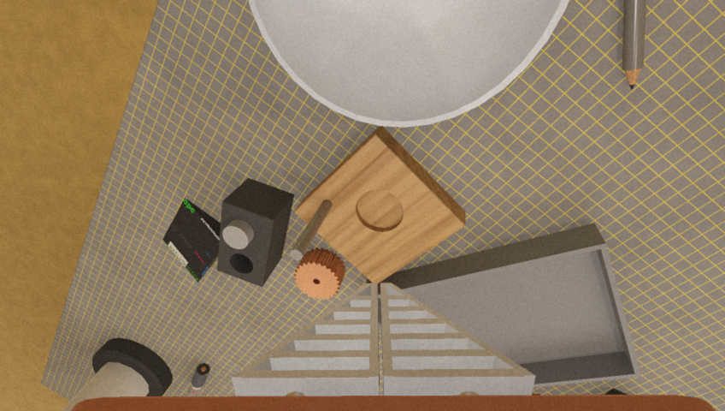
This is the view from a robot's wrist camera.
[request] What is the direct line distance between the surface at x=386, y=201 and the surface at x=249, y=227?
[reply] about 9.4 cm
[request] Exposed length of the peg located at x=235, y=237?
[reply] about 0.8 cm
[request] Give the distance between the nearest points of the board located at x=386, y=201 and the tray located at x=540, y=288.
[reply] about 0.6 cm
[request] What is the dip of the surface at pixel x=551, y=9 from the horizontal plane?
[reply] about 69 degrees
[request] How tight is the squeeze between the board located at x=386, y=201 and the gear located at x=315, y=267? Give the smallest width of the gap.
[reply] about 1.7 cm
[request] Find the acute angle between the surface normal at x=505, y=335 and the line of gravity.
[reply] about 0 degrees
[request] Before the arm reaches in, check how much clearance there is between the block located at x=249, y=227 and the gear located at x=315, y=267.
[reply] about 1.7 cm
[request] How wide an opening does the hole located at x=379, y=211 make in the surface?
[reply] about 3.2 cm
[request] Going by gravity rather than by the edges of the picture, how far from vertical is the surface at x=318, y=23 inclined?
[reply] about 51 degrees
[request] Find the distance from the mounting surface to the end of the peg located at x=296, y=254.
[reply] about 5.7 cm
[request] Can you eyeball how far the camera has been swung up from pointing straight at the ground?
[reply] about 32 degrees
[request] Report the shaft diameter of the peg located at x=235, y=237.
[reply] about 1.8 cm
